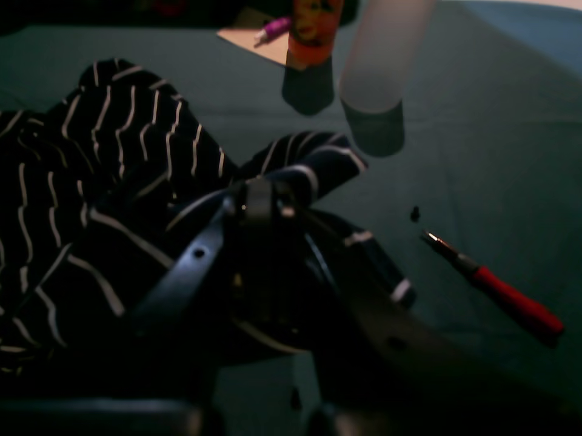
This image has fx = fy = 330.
farther target (point (579, 82), point (535, 203)): Point (579, 82).
measured depth of the table at (516, 151): 421 mm.
